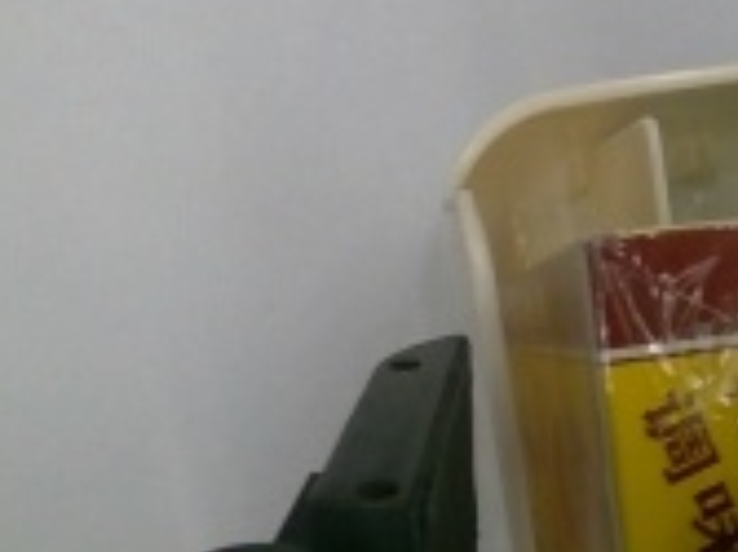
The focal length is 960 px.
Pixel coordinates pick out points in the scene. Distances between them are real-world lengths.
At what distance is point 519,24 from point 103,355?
113 mm

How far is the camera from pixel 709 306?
7.9cm

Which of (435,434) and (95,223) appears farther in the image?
(95,223)

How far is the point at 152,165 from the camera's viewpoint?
21.2cm

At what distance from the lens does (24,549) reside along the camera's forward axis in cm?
20.8

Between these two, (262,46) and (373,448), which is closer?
(373,448)

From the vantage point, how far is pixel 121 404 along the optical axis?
0.210m

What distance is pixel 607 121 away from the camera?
16.8cm

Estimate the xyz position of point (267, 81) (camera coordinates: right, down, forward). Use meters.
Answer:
(-0.020, -0.040, 0.213)

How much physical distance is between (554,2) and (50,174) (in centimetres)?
11.2

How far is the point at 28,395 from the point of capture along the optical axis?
209 mm

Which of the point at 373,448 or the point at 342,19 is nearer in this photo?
the point at 373,448

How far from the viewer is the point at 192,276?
0.211 m

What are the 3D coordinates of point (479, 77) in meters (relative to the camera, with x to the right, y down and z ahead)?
(0.025, -0.044, 0.215)

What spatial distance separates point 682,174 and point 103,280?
0.408 feet

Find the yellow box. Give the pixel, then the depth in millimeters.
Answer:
(726, 549), 79 millimeters

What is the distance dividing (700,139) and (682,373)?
5.14 inches

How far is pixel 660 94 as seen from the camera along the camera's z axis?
162mm
